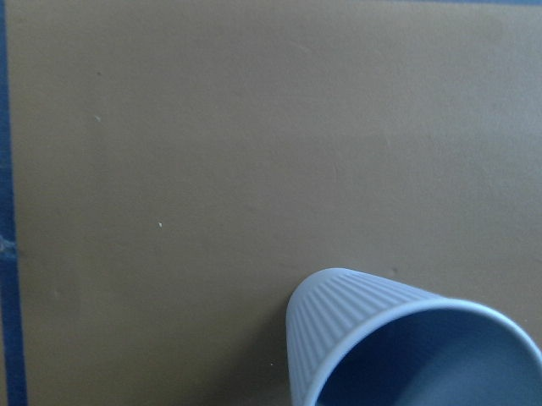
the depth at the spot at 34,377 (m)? Measured from the camera, the spot at 34,377 is 0.202 meters away.
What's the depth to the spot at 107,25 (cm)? Measured from the camera, the spot at 107,25 is 20.1 centimeters away.
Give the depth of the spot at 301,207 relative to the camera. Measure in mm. From where the picture was taken, the spot at 301,207 is about 217 millimeters away.
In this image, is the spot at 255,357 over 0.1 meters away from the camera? Yes
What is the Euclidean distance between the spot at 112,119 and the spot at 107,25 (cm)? The spot at 112,119 and the spot at 107,25 sit about 4.8 centimeters from each other.
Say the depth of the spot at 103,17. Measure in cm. Relative to the camera, the spot at 103,17 sits at a depth of 20.0 centimeters.
